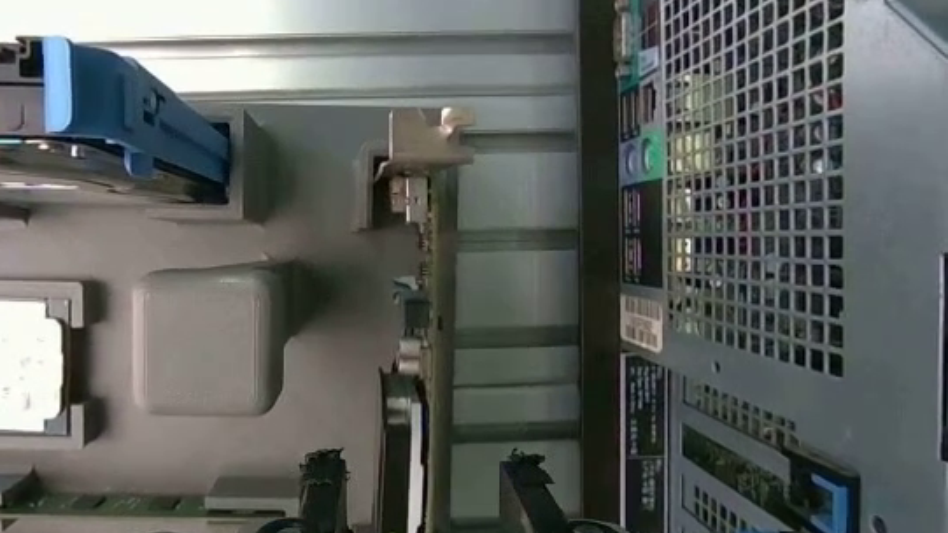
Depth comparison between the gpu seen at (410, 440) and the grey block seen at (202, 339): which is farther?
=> The gpu.
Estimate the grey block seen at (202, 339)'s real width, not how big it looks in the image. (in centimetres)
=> Approx. 3.0 cm.
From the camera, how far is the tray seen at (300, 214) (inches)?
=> Approx. 10.8 in.
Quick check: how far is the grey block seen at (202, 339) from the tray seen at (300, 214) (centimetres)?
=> Approx. 14.4 cm.
